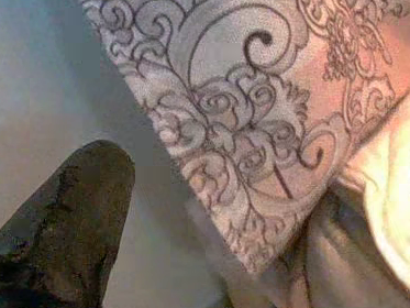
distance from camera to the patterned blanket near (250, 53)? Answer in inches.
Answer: 8.8 in.
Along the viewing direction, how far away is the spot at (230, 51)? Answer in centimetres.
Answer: 22.1 cm or so.
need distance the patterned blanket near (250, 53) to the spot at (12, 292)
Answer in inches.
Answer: Just about 7.2 in.
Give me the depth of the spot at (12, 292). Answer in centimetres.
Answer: About 6.2 cm from the camera.
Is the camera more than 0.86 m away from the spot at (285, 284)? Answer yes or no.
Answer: No
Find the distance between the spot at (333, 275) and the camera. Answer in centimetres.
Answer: Close to 31.5 cm.
